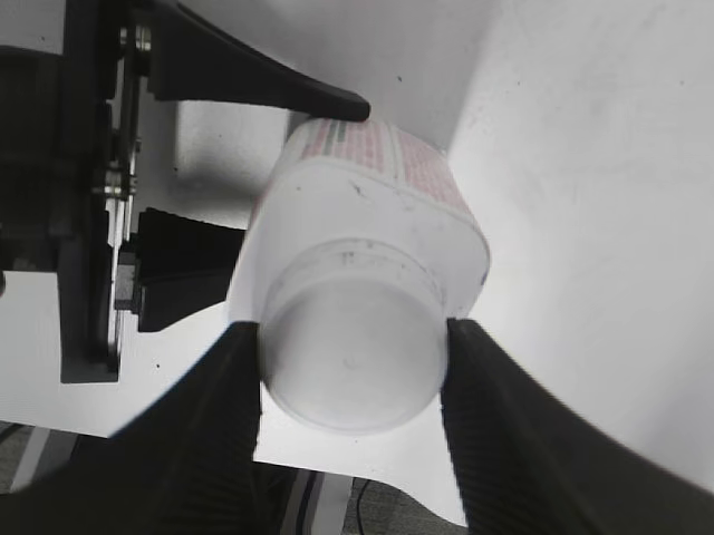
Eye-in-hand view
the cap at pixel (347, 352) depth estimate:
4.3 inches
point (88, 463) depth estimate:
2.8 inches
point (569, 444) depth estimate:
2.9 inches
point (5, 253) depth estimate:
5.9 inches
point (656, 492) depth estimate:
2.4 inches
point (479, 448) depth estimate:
3.7 inches
